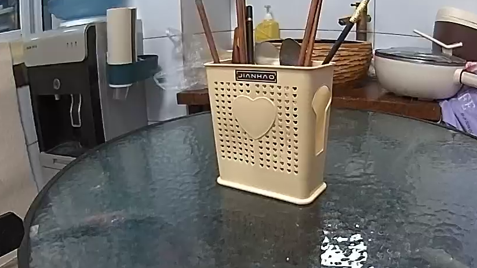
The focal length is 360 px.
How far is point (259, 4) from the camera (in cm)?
134.0
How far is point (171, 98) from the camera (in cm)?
116.0
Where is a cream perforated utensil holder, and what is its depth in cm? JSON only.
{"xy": [271, 113], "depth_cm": 37.9}
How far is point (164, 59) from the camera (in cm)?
110.2
